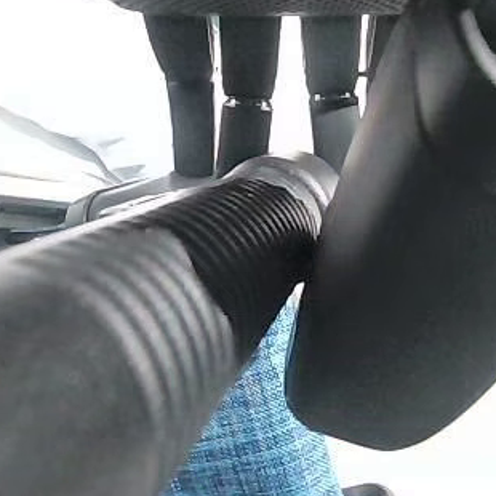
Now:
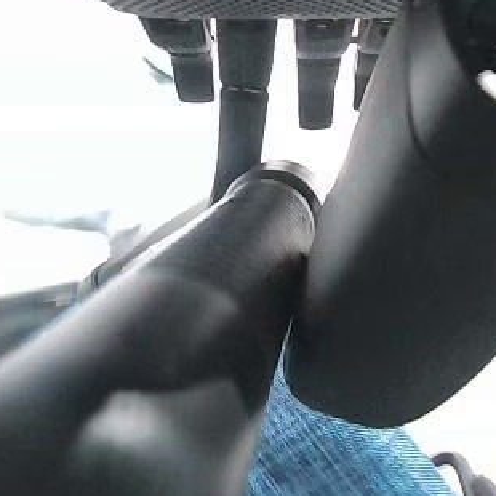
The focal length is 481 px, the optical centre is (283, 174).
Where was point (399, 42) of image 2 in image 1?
on the gripper
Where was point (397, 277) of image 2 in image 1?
on the gripper
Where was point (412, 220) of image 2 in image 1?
on the gripper
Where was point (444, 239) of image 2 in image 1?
on the gripper
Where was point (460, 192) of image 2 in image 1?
on the gripper
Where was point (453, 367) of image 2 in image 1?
on the gripper
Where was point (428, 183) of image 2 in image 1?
on the gripper
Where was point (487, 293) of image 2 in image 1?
on the gripper
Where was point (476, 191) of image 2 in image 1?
on the gripper
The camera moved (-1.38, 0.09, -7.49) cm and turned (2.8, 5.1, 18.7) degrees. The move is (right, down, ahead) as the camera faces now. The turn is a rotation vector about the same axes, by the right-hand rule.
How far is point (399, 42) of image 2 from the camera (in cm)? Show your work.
Match in image 1: it moves with the camera, so can't triangulate
Estimated depth ≈ 6.1 cm
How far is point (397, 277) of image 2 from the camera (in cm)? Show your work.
Match in image 1: it moves with the camera, so can't triangulate
Estimated depth ≈ 6.8 cm
